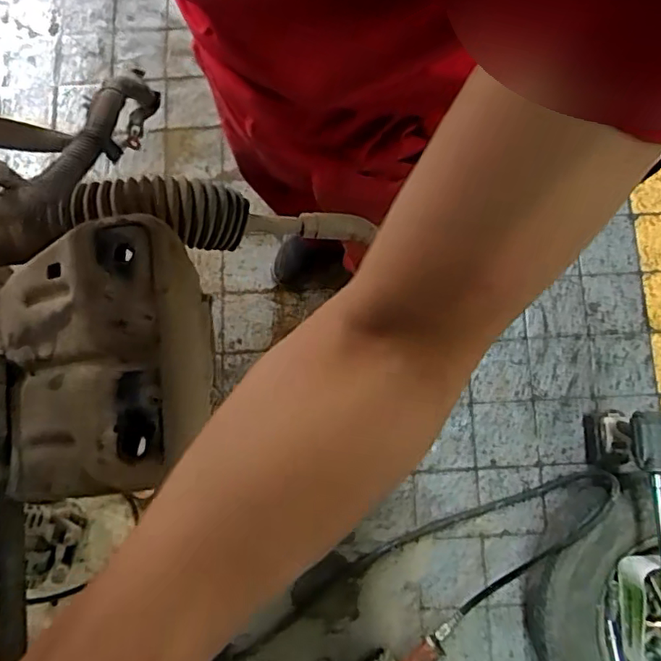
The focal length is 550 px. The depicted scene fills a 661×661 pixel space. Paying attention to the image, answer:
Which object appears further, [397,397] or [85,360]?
[85,360]

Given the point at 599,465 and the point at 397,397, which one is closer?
the point at 397,397

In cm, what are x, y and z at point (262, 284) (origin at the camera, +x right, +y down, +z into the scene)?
(-17.9, -13.2, 149.1)

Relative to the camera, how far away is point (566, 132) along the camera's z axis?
0.567ft

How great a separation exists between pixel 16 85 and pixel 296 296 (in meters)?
1.04

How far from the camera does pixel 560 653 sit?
1181mm

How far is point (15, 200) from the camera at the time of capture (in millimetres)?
337

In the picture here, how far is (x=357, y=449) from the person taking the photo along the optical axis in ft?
0.83

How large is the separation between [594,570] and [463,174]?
1261mm

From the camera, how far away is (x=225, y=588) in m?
0.26

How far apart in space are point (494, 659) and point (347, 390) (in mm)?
1383

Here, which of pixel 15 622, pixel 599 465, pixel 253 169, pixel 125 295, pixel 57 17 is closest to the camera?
pixel 125 295

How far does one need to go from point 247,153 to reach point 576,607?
3.736 ft

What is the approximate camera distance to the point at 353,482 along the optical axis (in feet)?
0.82

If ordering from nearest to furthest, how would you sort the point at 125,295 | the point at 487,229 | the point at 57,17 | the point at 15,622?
the point at 487,229, the point at 125,295, the point at 15,622, the point at 57,17

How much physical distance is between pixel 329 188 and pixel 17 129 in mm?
300

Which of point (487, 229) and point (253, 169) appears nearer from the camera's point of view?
point (487, 229)

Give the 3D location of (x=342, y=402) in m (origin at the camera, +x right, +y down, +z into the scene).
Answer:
(0.006, 0.032, 0.260)

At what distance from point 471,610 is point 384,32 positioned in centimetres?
139.1

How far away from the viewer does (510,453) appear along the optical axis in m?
1.43

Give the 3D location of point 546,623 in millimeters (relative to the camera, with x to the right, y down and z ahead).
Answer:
(460, 613, 1209)

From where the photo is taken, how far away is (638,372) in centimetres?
143.7

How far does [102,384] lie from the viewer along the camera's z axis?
14.48 inches
